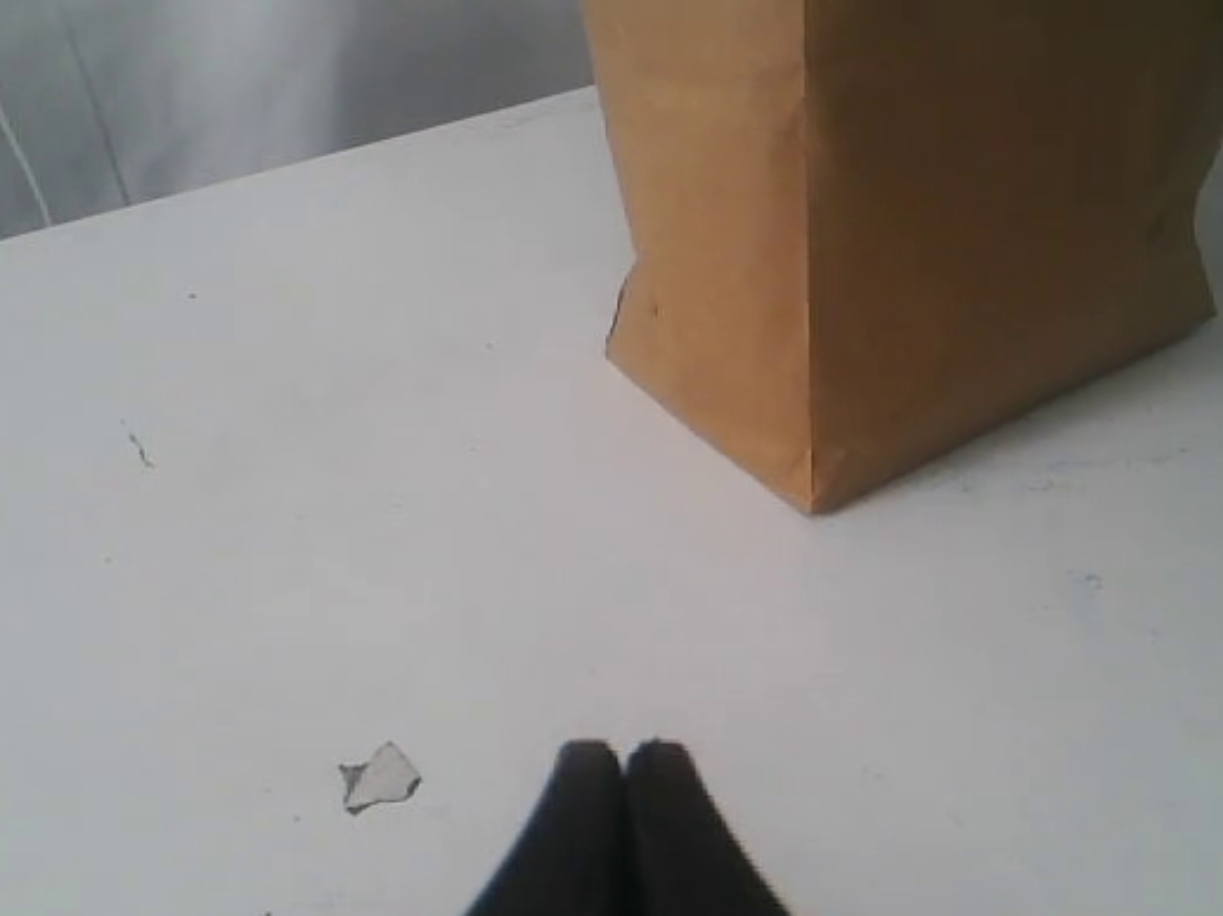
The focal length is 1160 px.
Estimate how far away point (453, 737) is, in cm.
33.1
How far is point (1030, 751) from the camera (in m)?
0.31
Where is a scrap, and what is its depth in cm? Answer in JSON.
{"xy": [379, 772], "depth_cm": 32.3}
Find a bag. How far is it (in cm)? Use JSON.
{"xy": [921, 214], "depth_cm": 35.2}
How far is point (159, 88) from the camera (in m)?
0.73
